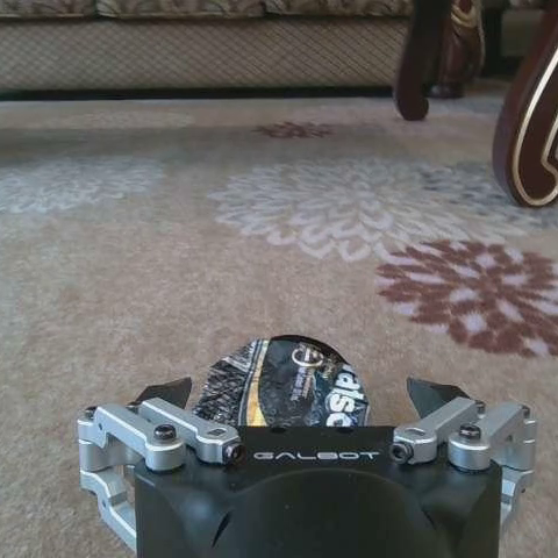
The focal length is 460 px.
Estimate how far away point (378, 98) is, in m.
1.645
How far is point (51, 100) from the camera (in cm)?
168.4
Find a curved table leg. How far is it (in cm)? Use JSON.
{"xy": [412, 76], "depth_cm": 119.6}
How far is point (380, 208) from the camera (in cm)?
62.8
